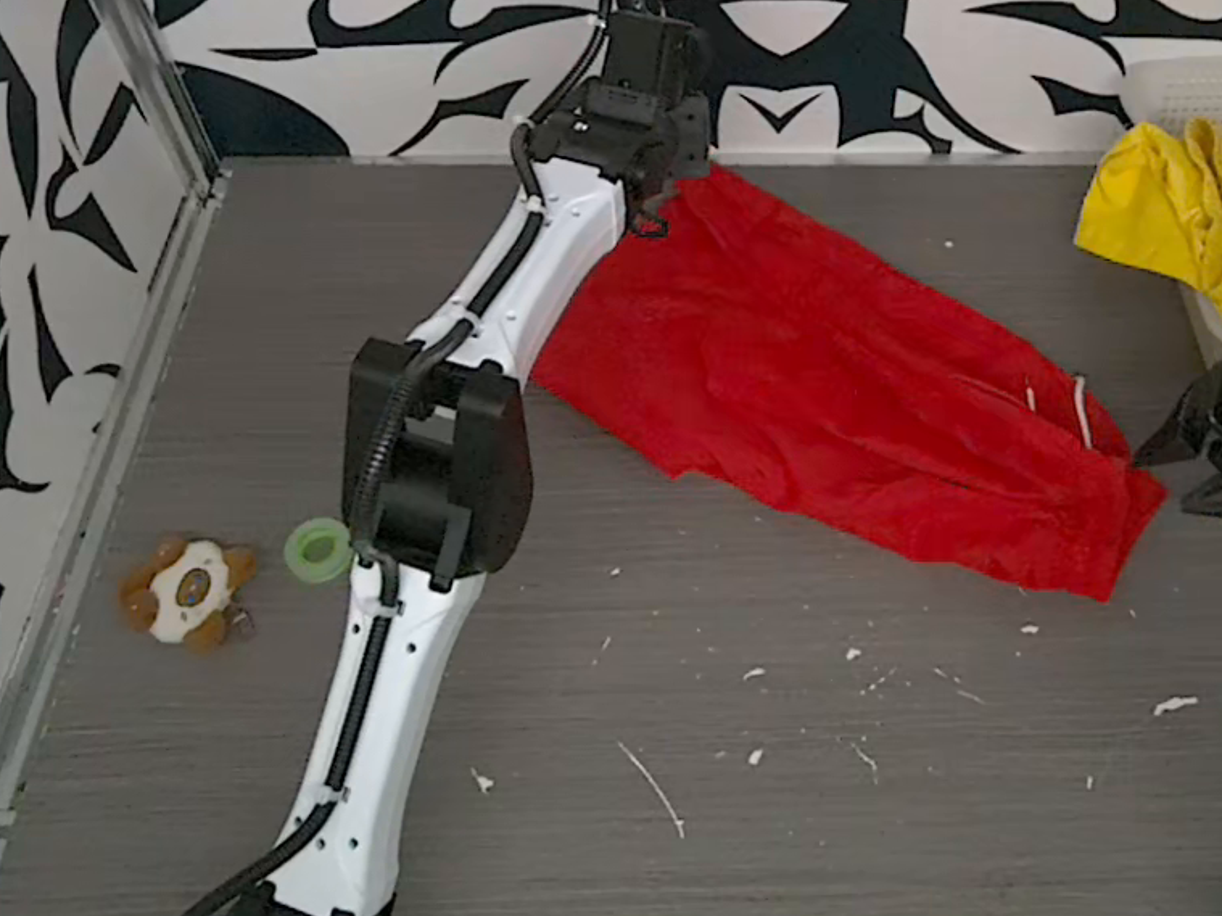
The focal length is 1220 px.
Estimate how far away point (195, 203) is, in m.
1.28
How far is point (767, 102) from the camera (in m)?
1.24
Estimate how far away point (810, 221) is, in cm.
119.8
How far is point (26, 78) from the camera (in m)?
0.99
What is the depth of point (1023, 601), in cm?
94.3
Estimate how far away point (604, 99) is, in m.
0.86
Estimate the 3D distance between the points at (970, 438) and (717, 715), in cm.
29.0
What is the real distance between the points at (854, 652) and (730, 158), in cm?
56.9
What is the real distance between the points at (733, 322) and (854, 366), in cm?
13.8
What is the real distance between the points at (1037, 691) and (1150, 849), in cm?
12.5
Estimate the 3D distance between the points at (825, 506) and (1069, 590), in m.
0.20
